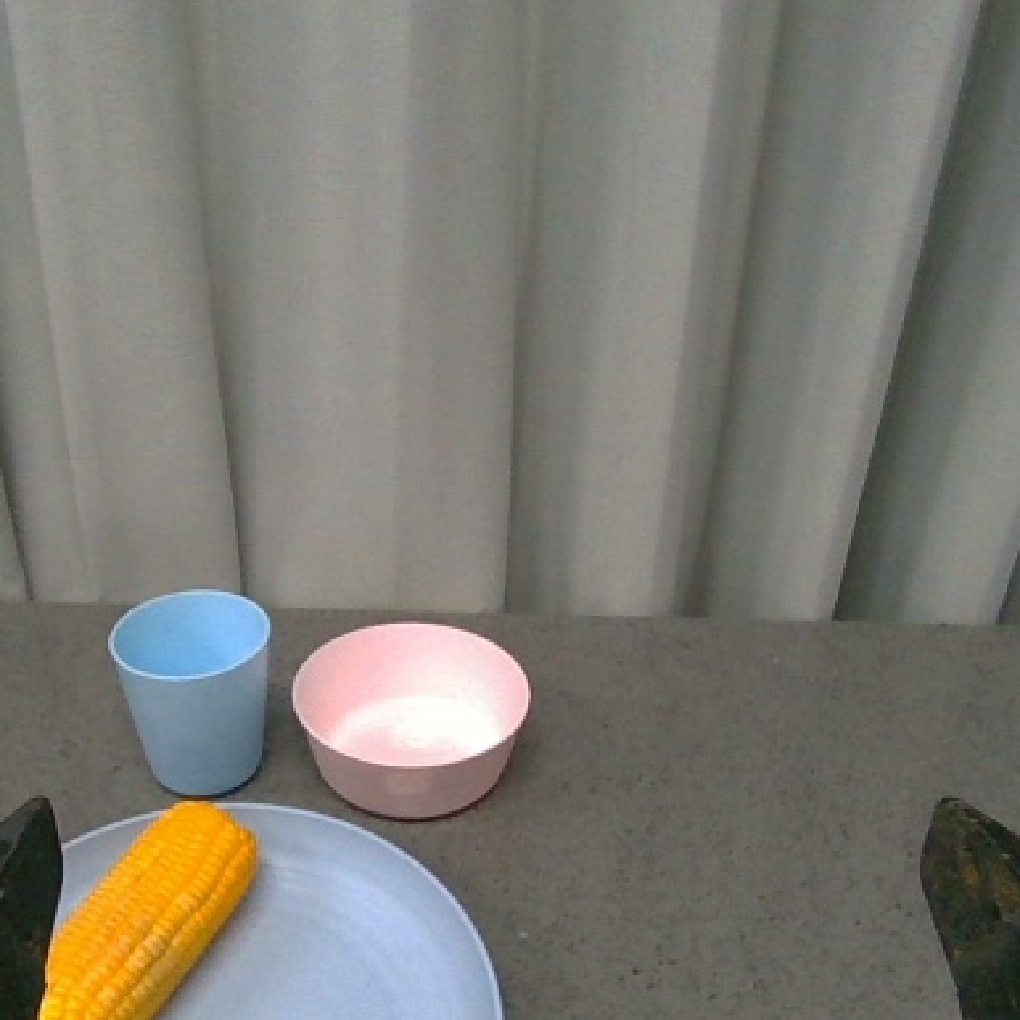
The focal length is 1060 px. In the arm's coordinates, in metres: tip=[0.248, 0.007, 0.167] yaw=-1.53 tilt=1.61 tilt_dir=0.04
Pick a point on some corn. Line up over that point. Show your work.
Corn: at (130, 960)
Spot straight below the gripper: below the image
Error right in the image ≈ -0.107 m
Error up in the image ≈ 0.198 m
Image right, in the arm's axes = (cos(yaw), sin(yaw)) = (cos(-1.53), sin(-1.53)) = (0.041, -0.999)
Image up, in the arm's axes = (-sin(yaw), cos(yaw)) = (0.999, 0.041)
Move = error right · image right + error up · image up = -0.107 · (0.041, -0.999) + 0.198 · (0.999, 0.041) = (0.193, 0.115) m
Goal = tip + move = (0.248, 0.007) + (0.193, 0.115) = (0.441, 0.122) m
Length of the move = √(0.193² + 0.115²) = 0.225 m
Lined up already (within 0.02 m)? 0.225 ≥ 0.02, so no
